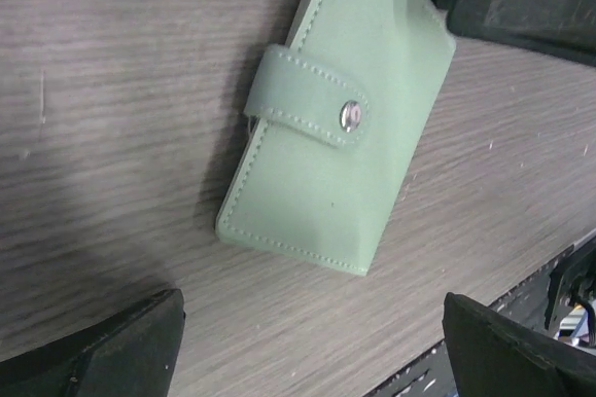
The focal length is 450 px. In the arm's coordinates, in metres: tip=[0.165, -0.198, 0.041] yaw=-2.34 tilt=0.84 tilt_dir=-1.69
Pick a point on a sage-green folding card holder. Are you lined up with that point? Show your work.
Sage-green folding card holder: at (347, 83)
Spot straight below the gripper: (256, 267)
Gap right in the image ≈ 0.024 m
Gap up in the image ≈ 0.067 m
Image right, in the arm's axes = (cos(yaw), sin(yaw)) = (cos(-2.34), sin(-2.34)) = (-0.696, -0.718)
Image up, in the arm's axes = (-sin(yaw), cos(yaw)) = (0.718, -0.696)
Move = gap right · image right + gap up · image up = 0.024 · (-0.696, -0.718) + 0.067 · (0.718, -0.696) = (0.031, -0.064) m
Goal = tip + move = (0.165, -0.198) + (0.031, -0.064) = (0.196, -0.262) m
Length of the move = √(0.031² + (-0.064)²) = 0.071 m
Lined up (within 0.02 m)? 0.071 ≥ 0.02, so no
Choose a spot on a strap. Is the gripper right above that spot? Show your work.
Strap: at (305, 98)
Spot straight below the gripper: (256, 267)
Gap right in the image ≈ 0.008 m
Gap up in the image ≈ 0.064 m
Image right, in the arm's axes = (cos(yaw), sin(yaw)) = (cos(-2.34), sin(-2.34)) = (-0.696, -0.718)
Image up, in the arm's axes = (-sin(yaw), cos(yaw)) = (0.718, -0.696)
Move = gap right · image right + gap up · image up = 0.008 · (-0.696, -0.718) + 0.064 · (0.718, -0.696) = (0.040, -0.050) m
Goal = tip + move = (0.165, -0.198) + (0.040, -0.050) = (0.205, -0.248) m
Length of the move = √(0.040² + (-0.050)²) = 0.064 m
Lined up (within 0.02 m)? 0.064 ≥ 0.02, so no
